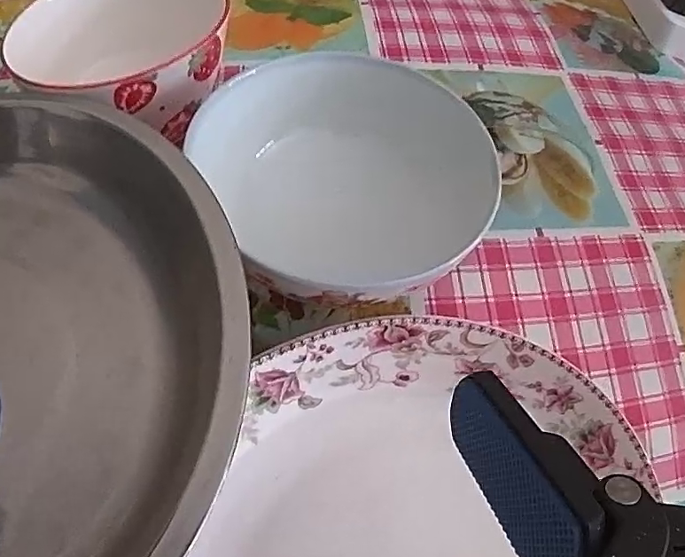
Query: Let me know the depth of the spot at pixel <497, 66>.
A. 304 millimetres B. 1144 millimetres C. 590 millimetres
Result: A
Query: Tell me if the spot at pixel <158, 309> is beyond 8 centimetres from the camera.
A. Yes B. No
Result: A
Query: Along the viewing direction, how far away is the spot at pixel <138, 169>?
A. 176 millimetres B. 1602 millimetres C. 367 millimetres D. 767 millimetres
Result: A
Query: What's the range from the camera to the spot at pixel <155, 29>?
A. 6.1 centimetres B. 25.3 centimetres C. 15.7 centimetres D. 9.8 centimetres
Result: B
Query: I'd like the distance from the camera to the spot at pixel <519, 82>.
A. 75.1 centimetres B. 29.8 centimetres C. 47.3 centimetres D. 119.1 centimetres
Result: B
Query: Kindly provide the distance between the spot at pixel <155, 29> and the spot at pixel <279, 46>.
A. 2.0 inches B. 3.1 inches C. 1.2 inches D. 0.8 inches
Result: B
